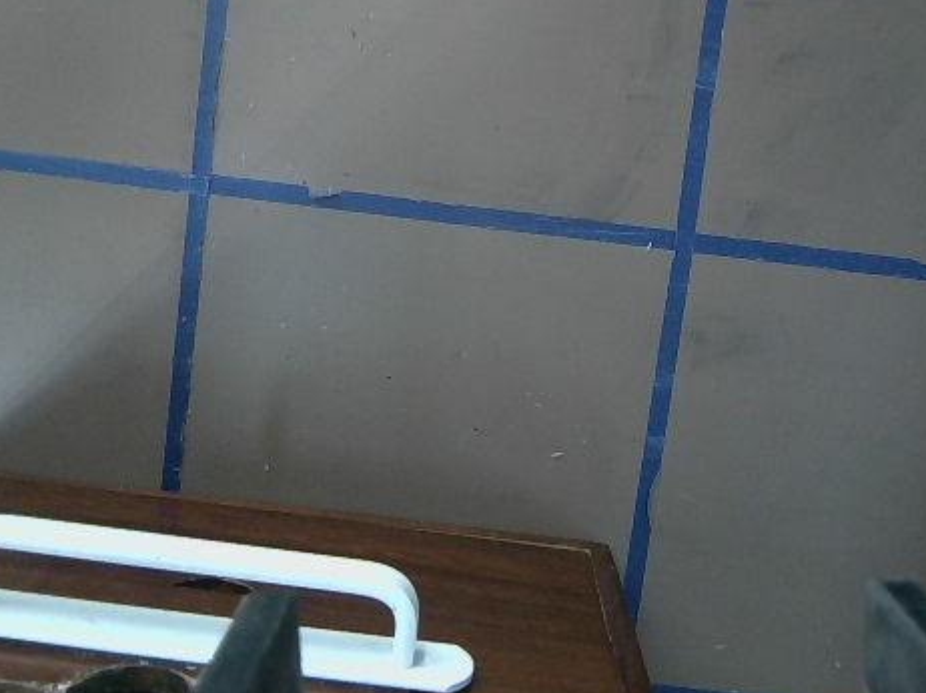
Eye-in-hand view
The axial distance from the jaws to the drawer handle at (167, 551) is fourteen centimetres.
